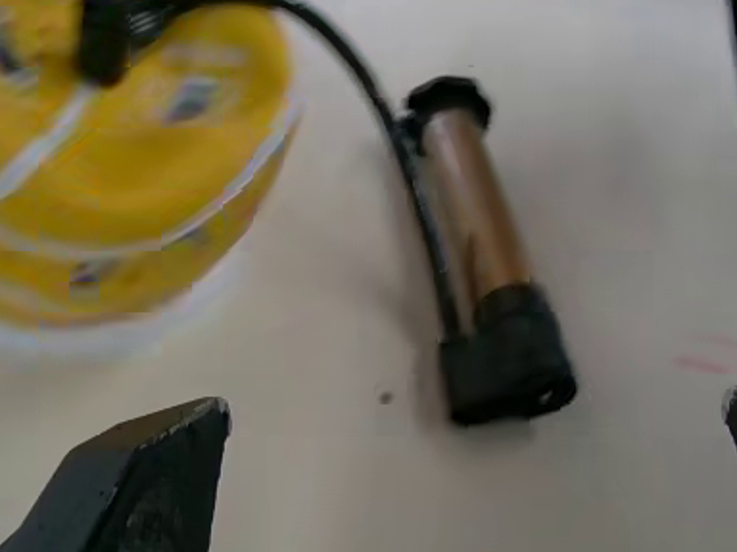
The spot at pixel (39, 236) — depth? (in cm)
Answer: 19.8 centimeters from the camera.
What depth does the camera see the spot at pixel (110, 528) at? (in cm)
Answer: Its depth is about 6.3 centimeters.
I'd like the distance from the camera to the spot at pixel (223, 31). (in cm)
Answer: Its depth is about 25.8 centimeters.
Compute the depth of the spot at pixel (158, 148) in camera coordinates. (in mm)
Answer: Its depth is about 230 millimeters.
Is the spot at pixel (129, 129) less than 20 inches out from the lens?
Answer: Yes
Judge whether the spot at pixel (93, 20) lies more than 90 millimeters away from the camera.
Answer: Yes
